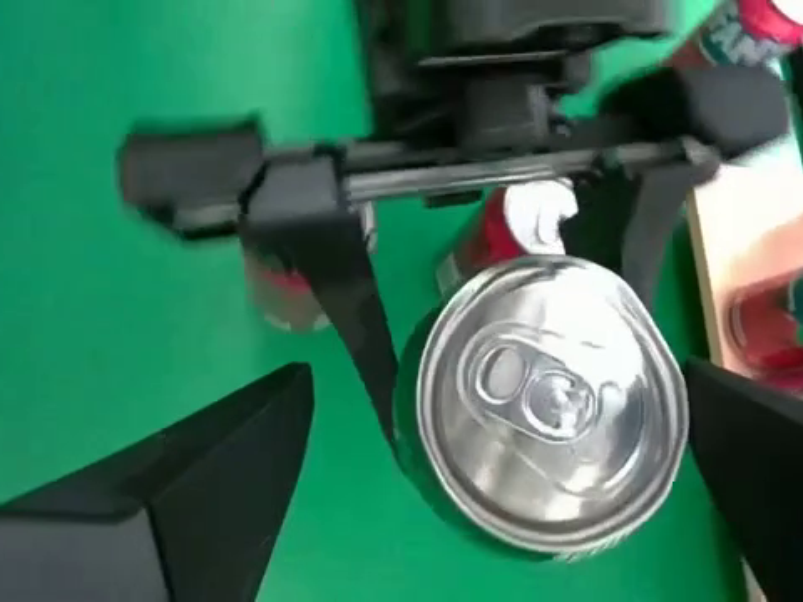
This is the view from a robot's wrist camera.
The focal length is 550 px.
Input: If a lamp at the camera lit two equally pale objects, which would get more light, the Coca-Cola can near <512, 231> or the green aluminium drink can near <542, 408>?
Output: the green aluminium drink can
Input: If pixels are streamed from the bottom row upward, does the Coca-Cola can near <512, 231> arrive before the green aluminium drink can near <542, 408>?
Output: no
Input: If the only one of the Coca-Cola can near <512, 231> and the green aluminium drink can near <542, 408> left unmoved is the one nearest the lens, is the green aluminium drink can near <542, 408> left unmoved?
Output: yes
